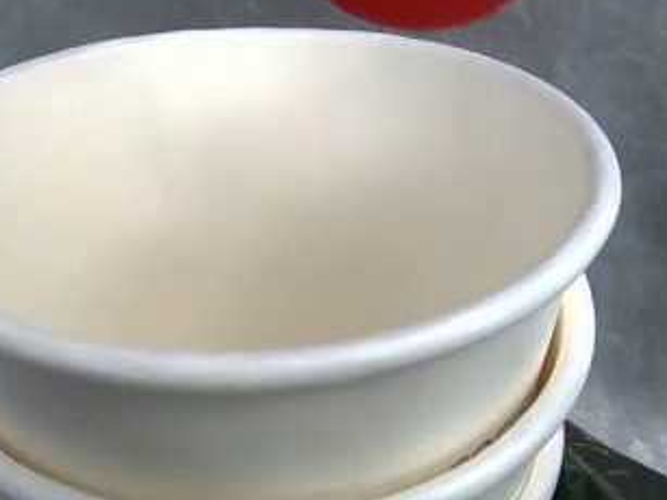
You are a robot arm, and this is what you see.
- Seen from the camera, which is farther off, the point at (7, 461) or the point at (435, 216)?
- Farther: the point at (435, 216)
- How do the point at (31, 88) and the point at (361, 481) compare, which is closer to the camera?
- The point at (361, 481) sits closer.
- What's the depth to the point at (548, 203)?
- I'd say 10.7 cm.
